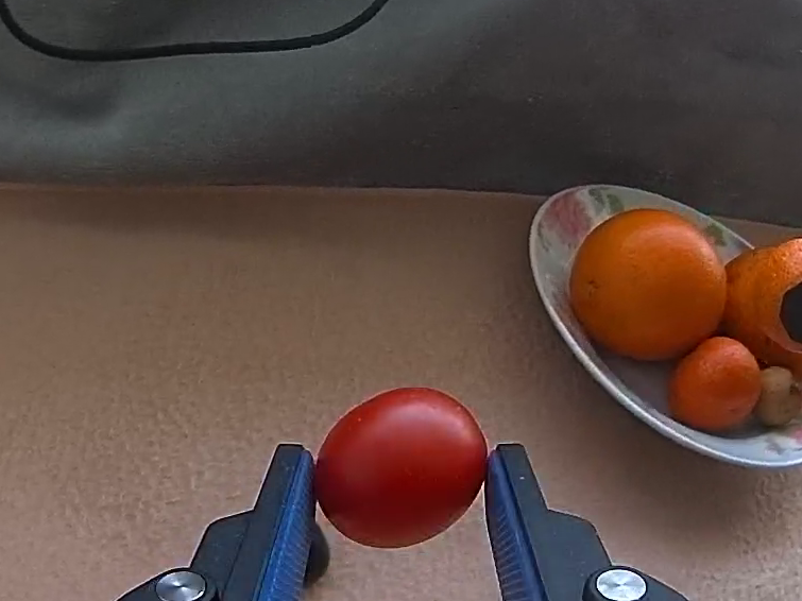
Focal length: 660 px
2 inches wide hole, the red tomato pass or not
Return a boolean.
True
Which of the grey blanket-covered cushion or the red tomato is the shorter distance from the camera? Tell me briefly.
The red tomato is nearer.
